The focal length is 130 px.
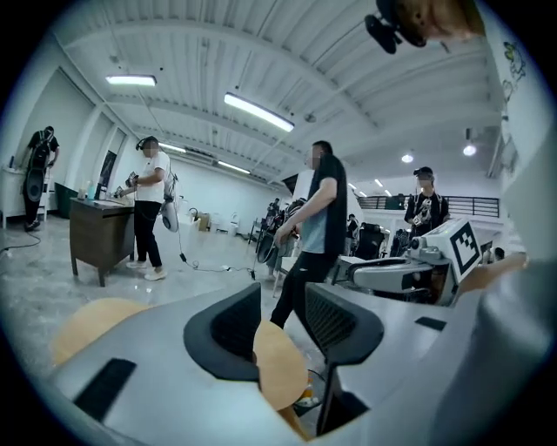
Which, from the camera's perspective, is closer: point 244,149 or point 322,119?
point 322,119

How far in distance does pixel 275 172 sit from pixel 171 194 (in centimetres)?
381.6

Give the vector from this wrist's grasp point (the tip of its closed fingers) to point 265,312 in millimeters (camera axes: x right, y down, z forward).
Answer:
(-194, 970, 1179)

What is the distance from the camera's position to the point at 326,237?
0.770 metres

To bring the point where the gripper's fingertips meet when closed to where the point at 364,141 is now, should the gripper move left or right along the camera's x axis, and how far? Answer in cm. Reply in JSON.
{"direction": "right", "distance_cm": 141.1}

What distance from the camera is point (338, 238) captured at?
762 millimetres

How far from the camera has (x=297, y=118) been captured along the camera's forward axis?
6.574 feet

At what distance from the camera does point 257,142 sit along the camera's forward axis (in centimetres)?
316.4

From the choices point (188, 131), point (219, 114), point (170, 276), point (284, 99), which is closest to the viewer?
point (170, 276)

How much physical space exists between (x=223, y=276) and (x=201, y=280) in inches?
14.67

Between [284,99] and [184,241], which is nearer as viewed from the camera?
[284,99]

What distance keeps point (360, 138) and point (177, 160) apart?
19.741 ft

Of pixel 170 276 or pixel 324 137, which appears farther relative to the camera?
pixel 324 137

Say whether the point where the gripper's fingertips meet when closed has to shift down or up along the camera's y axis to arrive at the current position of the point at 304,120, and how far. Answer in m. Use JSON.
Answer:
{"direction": "up", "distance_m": 1.870}

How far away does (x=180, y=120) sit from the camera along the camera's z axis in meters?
2.373

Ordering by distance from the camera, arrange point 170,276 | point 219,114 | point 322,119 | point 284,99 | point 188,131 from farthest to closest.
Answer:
point 188,131, point 219,114, point 322,119, point 284,99, point 170,276

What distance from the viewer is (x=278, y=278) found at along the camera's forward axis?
1.670 metres

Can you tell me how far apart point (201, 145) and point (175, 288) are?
13.835 ft

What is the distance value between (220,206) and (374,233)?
531.7 centimetres

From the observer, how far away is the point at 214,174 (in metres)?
4.901

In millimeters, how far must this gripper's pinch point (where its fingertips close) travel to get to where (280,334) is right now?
685

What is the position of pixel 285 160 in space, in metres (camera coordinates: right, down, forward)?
(0.105, -1.880, 3.883)

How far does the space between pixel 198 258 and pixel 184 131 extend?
3.636 m

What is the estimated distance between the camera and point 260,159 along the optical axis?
3738 millimetres

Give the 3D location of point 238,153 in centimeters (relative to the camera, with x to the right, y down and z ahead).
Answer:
(-142.6, -224.4, 399.1)

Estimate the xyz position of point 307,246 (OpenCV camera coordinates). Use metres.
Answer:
(0.167, 0.168, 0.826)

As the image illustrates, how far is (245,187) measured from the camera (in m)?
5.505
